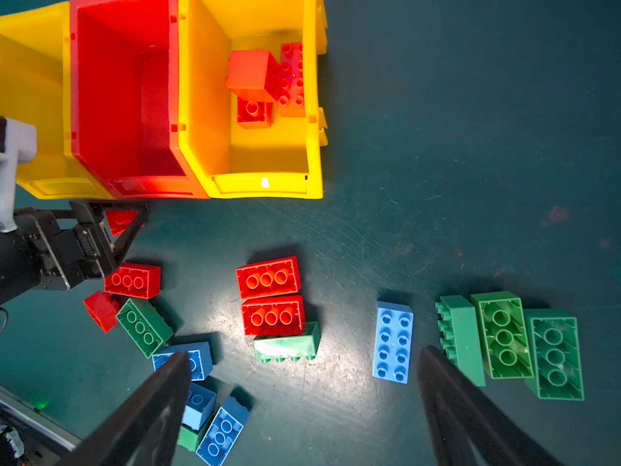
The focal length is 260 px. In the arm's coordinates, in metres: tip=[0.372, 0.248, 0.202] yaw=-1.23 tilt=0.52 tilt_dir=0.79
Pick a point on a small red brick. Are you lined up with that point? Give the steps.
Small red brick: pixel (119, 219)
Going straight down, the gripper lands at: (333, 269)
Offset right in the picture ≈ -0.231 m
Offset up in the picture ≈ 0.049 m
Picture right, in the arm's axes = (cos(yaw), sin(yaw)) = (cos(-1.23), sin(-1.23)) = (0.334, -0.942)
Picture up, in the arm's axes = (-sin(yaw), cos(yaw)) = (0.942, 0.334)
Move = offset right × picture right + offset up × picture up = -0.231 × (0.334, -0.942) + 0.049 × (0.942, 0.334) = (-0.031, 0.234) m
Target = tip + move = (0.372, 0.248) + (-0.031, 0.234) = (0.341, 0.482) m
Length of the move = √((-0.031)² + 0.234²) = 0.236 m
Lined up (within 0.02 m)? 0.236 ≥ 0.02, so no
